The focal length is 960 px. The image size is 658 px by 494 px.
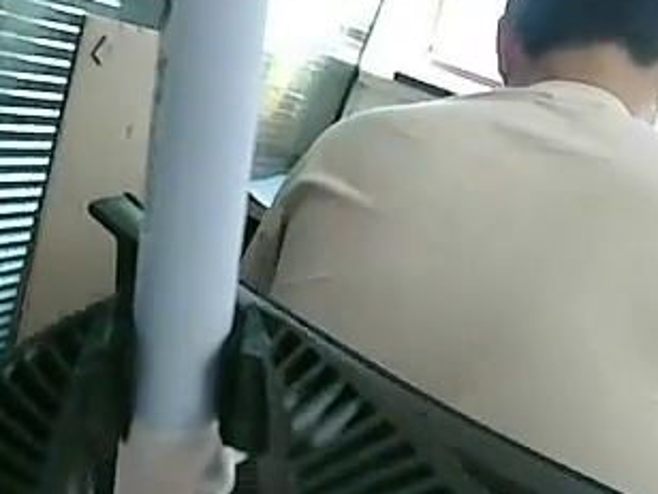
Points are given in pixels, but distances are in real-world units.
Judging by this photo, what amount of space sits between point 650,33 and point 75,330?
0.77 m

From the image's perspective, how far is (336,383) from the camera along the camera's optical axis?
0.11m

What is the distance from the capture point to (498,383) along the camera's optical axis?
71.1cm

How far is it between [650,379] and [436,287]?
0.509ft

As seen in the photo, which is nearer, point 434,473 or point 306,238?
point 434,473

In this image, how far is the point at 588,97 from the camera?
2.547 ft

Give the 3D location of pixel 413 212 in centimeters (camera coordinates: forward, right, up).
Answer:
(74.3, 6.3, 2.6)

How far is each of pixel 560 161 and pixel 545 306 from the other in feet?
0.36

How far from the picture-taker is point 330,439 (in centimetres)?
10.4

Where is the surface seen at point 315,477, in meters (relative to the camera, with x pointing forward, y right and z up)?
(0.098, -0.002, -0.023)

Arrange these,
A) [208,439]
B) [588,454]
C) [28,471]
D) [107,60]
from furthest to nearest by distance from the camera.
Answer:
[107,60] → [588,454] → [208,439] → [28,471]

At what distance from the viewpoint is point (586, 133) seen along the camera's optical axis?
29.43 inches

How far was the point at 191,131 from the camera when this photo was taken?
11.9 centimetres

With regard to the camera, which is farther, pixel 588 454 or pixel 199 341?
pixel 588 454

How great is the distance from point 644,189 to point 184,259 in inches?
25.42

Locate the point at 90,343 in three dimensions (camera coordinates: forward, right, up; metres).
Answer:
(0.120, -0.030, -0.012)

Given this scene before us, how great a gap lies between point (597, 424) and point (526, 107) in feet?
0.79

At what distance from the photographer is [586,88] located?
31.00 inches

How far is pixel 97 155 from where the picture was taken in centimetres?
111.3

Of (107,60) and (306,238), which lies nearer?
(306,238)

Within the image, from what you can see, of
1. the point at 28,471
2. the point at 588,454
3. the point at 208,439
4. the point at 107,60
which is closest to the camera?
the point at 28,471

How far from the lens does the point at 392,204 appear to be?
2.464ft

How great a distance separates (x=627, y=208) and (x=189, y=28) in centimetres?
64.5
